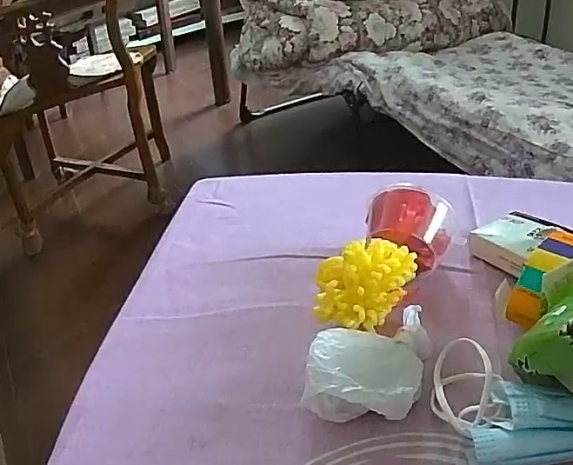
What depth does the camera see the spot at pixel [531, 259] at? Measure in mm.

252mm

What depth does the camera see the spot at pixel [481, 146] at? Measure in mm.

971mm

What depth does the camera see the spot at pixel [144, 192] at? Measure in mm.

1609mm

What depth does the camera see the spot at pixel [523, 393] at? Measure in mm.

185mm

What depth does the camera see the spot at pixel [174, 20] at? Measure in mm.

3131mm

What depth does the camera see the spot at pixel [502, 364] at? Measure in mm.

239mm

